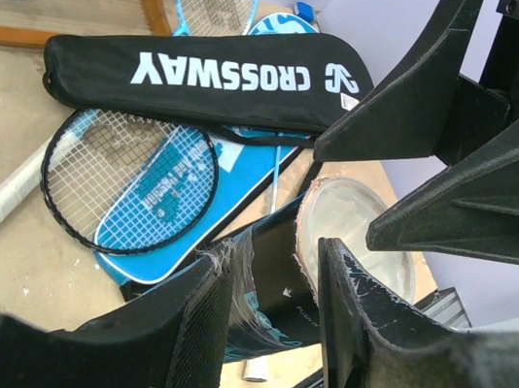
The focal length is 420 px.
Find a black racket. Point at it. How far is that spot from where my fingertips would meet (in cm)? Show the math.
Where the fingertips would meet: at (285, 246), depth ≈ 14.8 cm
Black racket: at (130, 166), depth ≈ 52.6 cm
Ahead = object depth - fingertip depth = 52.6 - 14.8 = 37.8 cm
Right of the fingertips ≈ -21.5 cm
Down from the fingertips ≈ -3.7 cm
Straight-line distance = √(ahead² + right² + down²) = √(37.8² + (-21.5)² + (-3.7)²) = 43.6 cm
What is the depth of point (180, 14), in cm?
62.9
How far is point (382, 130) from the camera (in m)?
0.224
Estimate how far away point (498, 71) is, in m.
0.214
